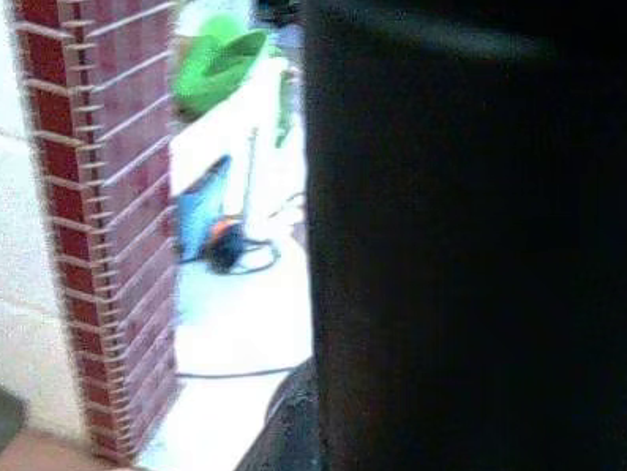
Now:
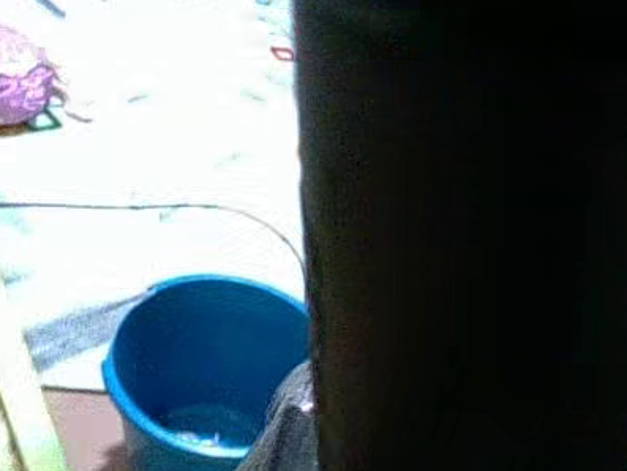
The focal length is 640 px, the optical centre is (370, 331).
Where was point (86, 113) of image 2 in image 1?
hidden
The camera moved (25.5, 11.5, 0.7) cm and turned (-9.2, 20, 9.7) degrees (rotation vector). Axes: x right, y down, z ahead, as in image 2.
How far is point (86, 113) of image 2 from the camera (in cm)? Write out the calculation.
Match in image 1: hidden, so can't triangulate
Depth ≈ 142.0 cm
